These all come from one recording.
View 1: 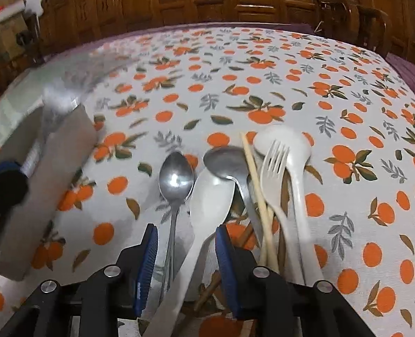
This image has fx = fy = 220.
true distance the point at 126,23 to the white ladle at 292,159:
143.0 centimetres
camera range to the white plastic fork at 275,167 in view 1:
16.0 centimetres
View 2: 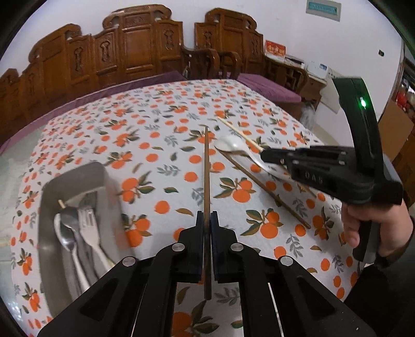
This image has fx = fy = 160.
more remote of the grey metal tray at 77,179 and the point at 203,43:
the point at 203,43
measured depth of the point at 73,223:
16.0 centimetres
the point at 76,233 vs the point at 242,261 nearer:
the point at 242,261
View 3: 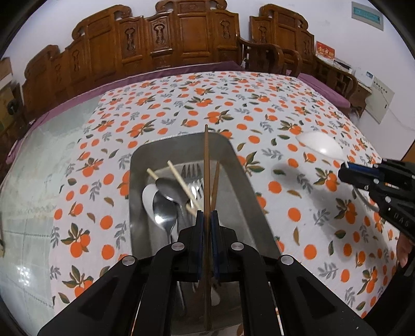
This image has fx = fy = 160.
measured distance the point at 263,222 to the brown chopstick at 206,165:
7.7 centimetres
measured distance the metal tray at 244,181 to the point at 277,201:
7.0 centimetres
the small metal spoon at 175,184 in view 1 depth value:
17.1 centimetres
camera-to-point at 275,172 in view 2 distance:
27.5 centimetres
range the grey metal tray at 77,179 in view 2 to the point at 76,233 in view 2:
8.2 centimetres
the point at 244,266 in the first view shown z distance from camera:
8.4 centimetres
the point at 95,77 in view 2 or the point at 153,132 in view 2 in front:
the point at 153,132 in view 2
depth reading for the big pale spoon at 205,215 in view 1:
15.6 centimetres
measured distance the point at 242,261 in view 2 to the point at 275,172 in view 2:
24.0 centimetres
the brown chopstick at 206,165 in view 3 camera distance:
15.6 centimetres
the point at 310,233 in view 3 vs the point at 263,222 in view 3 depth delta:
3.1 centimetres
